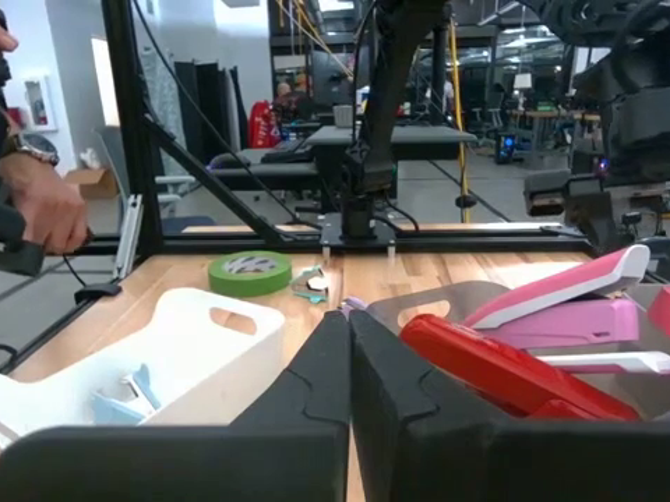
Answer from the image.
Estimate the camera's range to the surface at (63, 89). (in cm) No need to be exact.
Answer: Roughly 401 cm.
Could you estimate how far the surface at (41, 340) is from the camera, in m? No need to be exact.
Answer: Maybe 0.49 m.
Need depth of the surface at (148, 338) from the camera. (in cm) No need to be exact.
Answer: Approximately 40 cm.
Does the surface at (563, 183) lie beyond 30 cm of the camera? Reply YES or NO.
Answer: YES.
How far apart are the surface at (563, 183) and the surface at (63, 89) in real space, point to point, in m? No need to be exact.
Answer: Roughly 4.75 m in a straight line.
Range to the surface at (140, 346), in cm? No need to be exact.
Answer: I'd estimate 39 cm.
